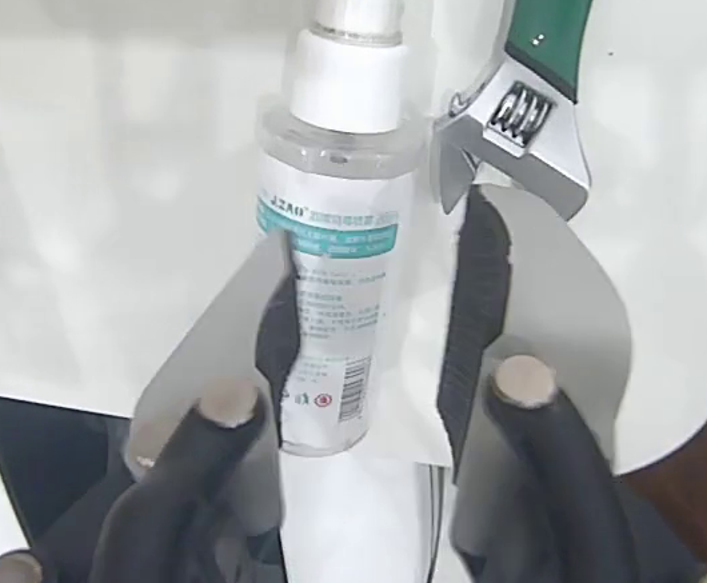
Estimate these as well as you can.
**Question:** Quick check: how far is the surface at <244, 340> from the surface at <692, 387>? Answer in a sentence.
**Answer:** It comes to 0.157 m.

**Question:** How far away does the surface at <110, 308> sit from the point where this was shot? Answer in a sentence.
**Answer:** Its depth is about 0.223 m.

**Question:** distance from camera to the surface at <291, 144>? Answer in a sentence.
**Answer:** It's roughly 0.144 m from the lens.

**Question:** How far away does the surface at <244, 340> sit from the point where this was shot? Answer in a sentence.
**Answer:** It's roughly 0.103 m from the lens.

**Question:** Which of the two, the surface at <590, 528> or the surface at <523, 100>, is further from the camera? Answer in a sentence.
**Answer:** The surface at <523, 100> is the more distant one.

**Question:** Give the depth of the surface at <692, 387> relative to the camera. Tell me briefly.
**Answer:** 0.198 m from the camera.

**Question:** Camera-to-surface at <476, 166> range? Tell me briefly.
**Answer:** Around 0.168 m.

**Question:** how far between the surface at <110, 308> and the surface at <291, 144>
Tell me briefly.
**Answer:** approx 0.112 m

